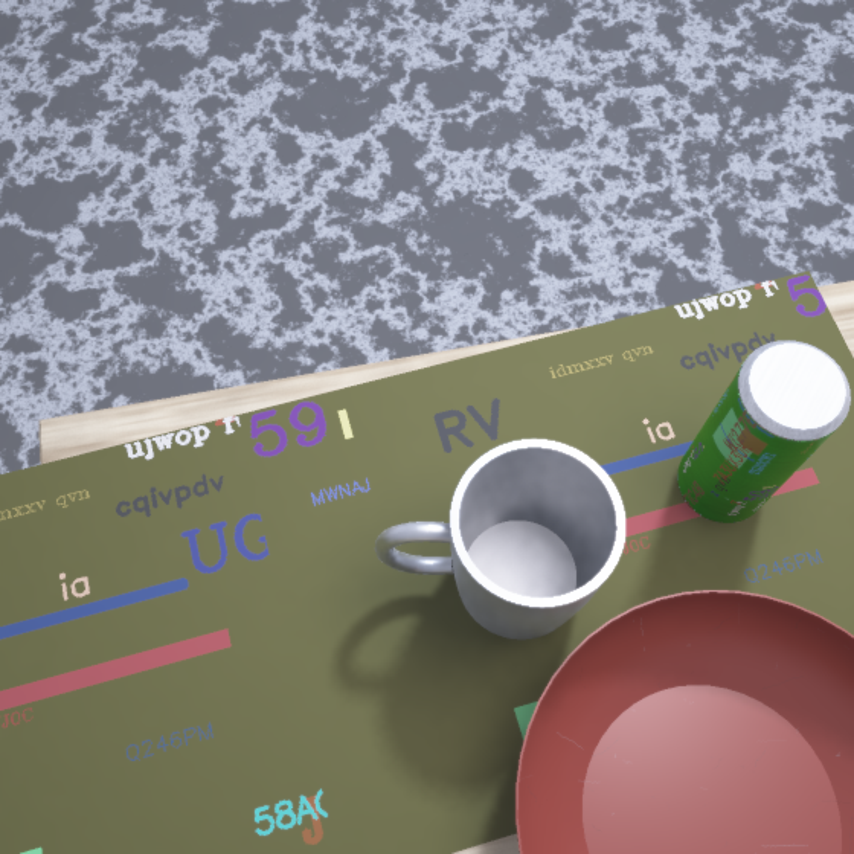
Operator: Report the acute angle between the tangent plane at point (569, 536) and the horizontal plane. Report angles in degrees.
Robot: 84 degrees
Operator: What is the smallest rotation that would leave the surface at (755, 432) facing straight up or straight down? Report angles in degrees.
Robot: 89 degrees
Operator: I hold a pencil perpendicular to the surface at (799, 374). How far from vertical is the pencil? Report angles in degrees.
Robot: 0 degrees
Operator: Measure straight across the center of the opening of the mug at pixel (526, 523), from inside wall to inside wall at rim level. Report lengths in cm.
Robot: 7.6 cm
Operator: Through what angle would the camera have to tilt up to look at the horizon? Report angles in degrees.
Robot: 67 degrees
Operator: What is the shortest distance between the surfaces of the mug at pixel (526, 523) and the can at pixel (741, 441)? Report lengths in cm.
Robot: 6.7 cm
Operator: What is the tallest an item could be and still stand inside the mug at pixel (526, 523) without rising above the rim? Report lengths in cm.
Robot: 10.0 cm
